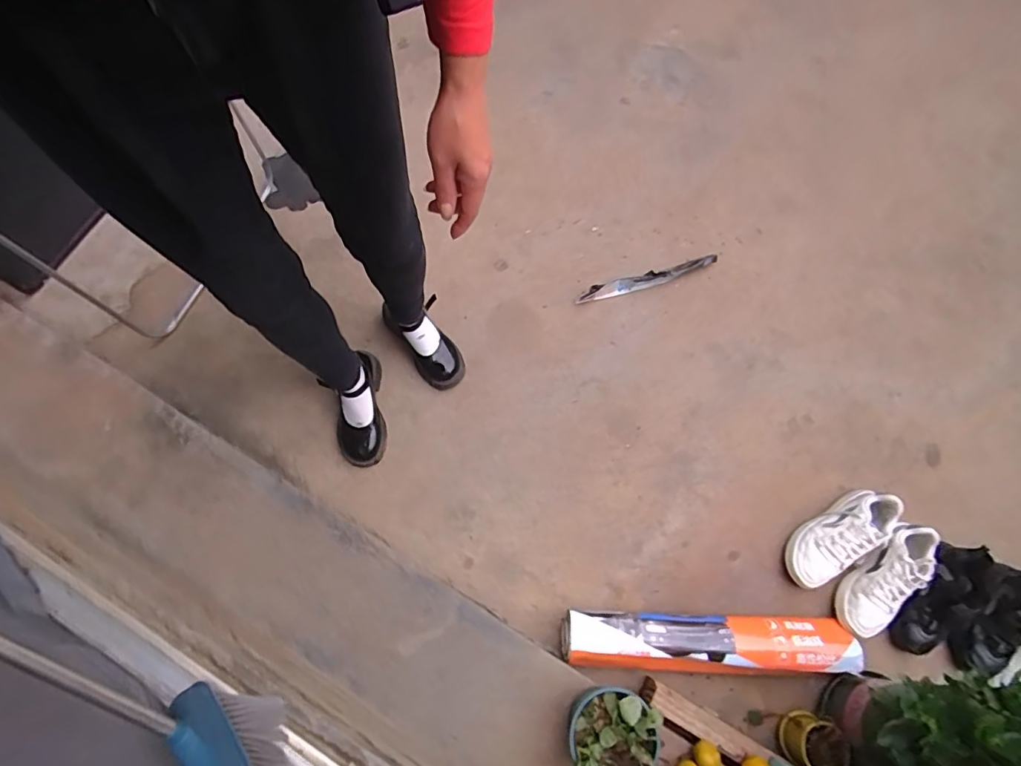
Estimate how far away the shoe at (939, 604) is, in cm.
104.6
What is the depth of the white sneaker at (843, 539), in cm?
110.3
